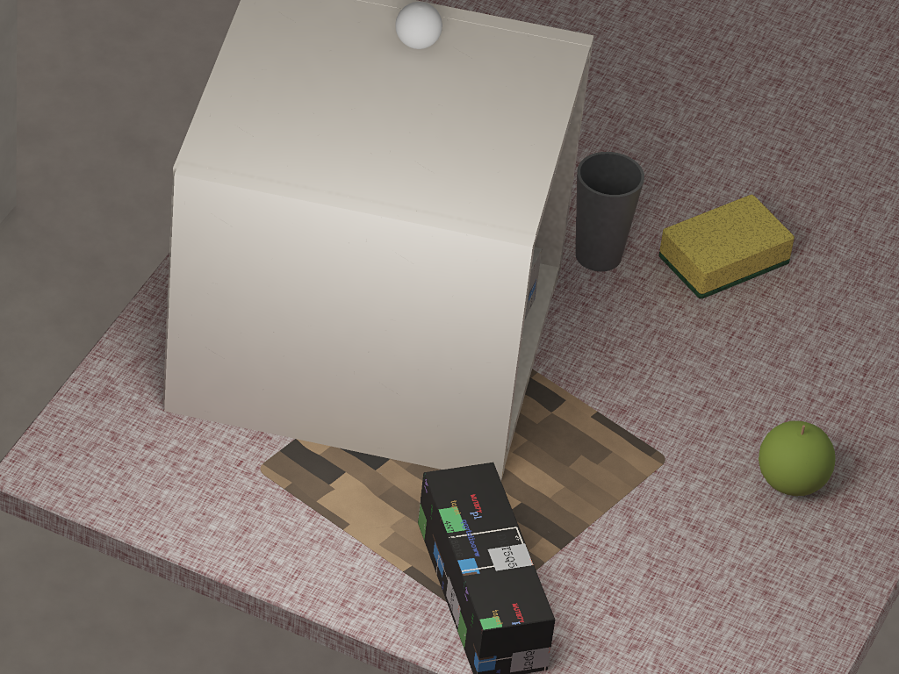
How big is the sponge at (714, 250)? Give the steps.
Real size: about 11.8 cm
Endpoints: (671, 268), (781, 224)
Size in the image = sqrt((781 - 671)^2 + (268 - 224)^2) = 118 px
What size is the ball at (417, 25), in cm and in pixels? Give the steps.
Real size: about 4.2 cm
Endpoints: (402, 41), (435, 8)
Size in the image = sqrt((435 - 402)^2 + (41 - 8)^2) = 47 px
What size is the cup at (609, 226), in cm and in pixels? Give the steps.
Real size: about 11.8 cm
Endpoints: (608, 270), (611, 152)
Size in the image = sqrt((611 - 608)^2 + (270 - 152)^2) = 118 px
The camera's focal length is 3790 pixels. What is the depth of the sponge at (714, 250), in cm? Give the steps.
Distance = focal length * real size / size in the image = 3790 * 11.8 / 118 = 379.0 cm
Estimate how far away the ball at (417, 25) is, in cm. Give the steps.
Distance = focal length * real size / size in the image = 3790 * 4.2 / 47 = 338.7 cm
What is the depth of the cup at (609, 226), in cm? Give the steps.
Distance = focal length * real size / size in the image = 3790 * 11.8 / 118 = 379.0 cm
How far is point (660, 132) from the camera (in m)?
3.855
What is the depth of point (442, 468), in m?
3.487
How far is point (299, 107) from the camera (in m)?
3.385
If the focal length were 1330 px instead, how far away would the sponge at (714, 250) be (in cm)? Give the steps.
Distance = focal length * real size / size in the image = 1330 * 11.8 / 118 = 133.0 cm
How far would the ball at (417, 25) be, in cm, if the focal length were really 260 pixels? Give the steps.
Distance = focal length * real size / size in the image = 260 * 4.2 / 47 = 23.2 cm
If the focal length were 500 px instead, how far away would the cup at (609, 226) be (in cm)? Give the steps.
Distance = focal length * real size / size in the image = 500 * 11.8 / 118 = 50.0 cm
